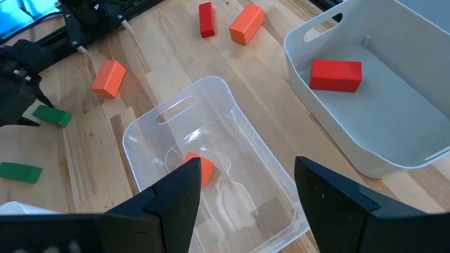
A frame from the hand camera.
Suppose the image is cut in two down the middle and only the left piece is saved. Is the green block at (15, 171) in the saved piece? yes
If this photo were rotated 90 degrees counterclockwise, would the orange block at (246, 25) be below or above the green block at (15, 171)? above
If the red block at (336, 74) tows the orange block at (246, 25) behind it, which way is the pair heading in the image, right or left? right
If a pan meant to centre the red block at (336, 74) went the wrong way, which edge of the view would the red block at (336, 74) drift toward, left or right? right
